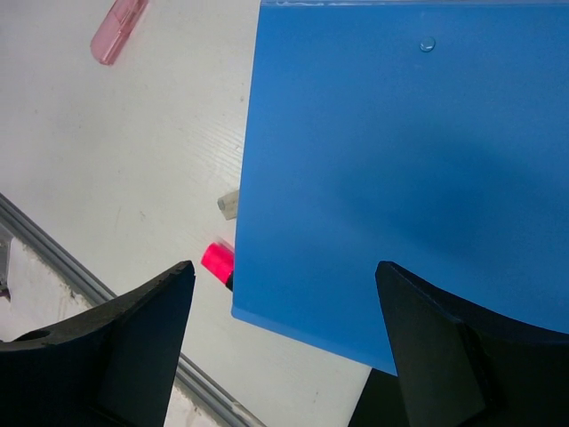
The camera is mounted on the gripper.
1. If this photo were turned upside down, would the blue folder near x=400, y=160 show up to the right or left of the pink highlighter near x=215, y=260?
left
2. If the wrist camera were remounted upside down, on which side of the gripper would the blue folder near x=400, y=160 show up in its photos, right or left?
left
